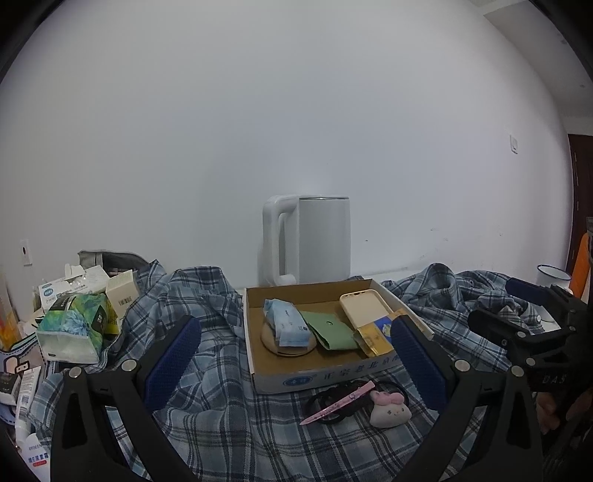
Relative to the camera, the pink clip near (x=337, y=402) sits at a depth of 188 mm.
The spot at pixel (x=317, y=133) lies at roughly 477 mm from the camera.
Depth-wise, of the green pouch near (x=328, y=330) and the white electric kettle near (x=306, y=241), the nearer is the green pouch.
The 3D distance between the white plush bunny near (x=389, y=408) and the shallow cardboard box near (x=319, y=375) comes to 83 mm.
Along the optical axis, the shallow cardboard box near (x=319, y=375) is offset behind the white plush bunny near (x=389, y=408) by 49 mm.
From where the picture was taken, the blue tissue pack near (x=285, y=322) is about 270 mm away.
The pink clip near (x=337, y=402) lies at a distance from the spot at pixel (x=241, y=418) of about 95 mm.
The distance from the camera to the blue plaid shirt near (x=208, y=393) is 192 mm.
